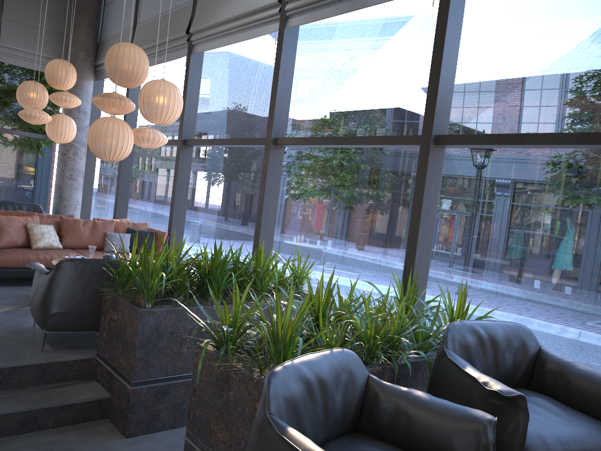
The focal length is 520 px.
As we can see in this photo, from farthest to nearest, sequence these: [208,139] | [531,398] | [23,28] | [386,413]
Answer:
1. [23,28]
2. [208,139]
3. [531,398]
4. [386,413]

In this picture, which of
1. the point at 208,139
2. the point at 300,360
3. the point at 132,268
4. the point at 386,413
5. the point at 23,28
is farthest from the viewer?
the point at 23,28

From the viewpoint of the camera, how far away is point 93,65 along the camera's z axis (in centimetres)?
981

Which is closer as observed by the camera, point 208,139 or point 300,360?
point 300,360

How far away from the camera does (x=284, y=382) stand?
2053 millimetres

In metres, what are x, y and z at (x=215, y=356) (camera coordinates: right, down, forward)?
(-0.46, 0.70, 2.77)

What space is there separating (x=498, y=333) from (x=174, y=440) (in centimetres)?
229

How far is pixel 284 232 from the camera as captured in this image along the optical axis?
562cm

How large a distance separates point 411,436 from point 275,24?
4.67 metres

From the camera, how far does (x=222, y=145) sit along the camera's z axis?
6457 mm

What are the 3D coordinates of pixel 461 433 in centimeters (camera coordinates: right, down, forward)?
(68, 89, 222)

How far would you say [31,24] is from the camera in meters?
9.50

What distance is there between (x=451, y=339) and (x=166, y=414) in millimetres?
2106

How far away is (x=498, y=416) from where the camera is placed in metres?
2.45

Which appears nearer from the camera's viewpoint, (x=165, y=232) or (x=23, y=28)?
(x=165, y=232)

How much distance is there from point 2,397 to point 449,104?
153 inches

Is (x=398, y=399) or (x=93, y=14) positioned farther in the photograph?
(x=93, y=14)

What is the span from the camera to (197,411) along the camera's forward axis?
2.88m

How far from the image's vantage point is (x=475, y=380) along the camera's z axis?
2622mm

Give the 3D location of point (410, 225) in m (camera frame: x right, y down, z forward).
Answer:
(0.87, 0.00, 4.10)

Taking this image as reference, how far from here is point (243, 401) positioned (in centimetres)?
255

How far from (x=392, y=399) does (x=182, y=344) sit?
6.11ft

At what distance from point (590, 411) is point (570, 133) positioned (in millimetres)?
1655
